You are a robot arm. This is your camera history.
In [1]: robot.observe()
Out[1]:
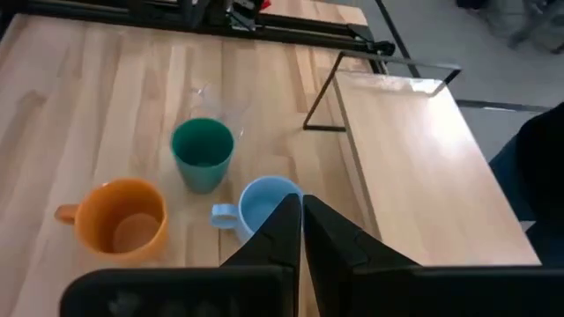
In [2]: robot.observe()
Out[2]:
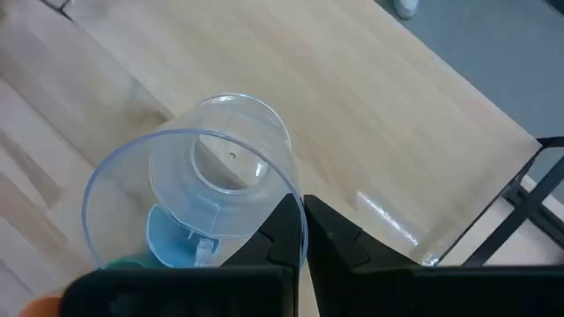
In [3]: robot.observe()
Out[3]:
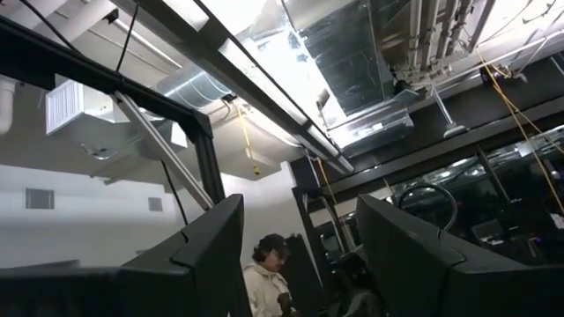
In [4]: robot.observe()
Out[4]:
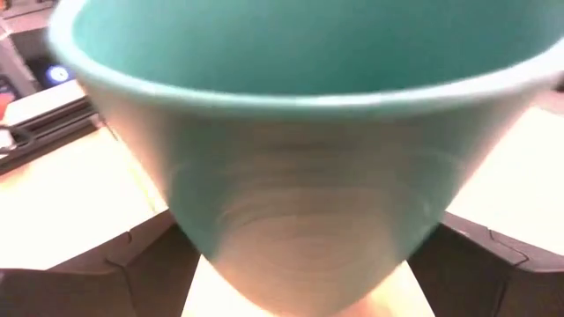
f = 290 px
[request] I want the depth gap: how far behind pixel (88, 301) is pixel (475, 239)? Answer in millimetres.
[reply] The gap is 25 mm.
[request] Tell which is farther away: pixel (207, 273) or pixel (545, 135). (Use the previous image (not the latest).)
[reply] Probably pixel (545, 135).
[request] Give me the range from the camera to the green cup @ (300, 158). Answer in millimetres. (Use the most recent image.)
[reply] Its depth is about 45 mm.
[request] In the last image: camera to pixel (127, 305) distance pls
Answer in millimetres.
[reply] It's roughly 57 mm from the lens.
